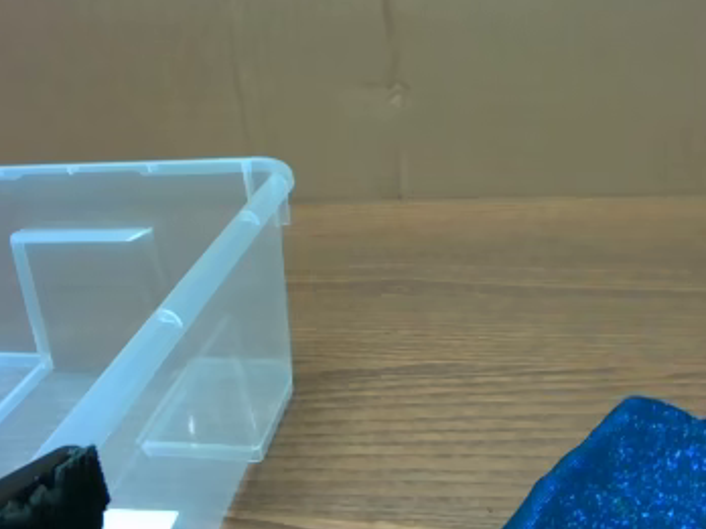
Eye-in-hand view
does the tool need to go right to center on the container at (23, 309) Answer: No
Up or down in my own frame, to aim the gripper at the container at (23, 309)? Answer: Down
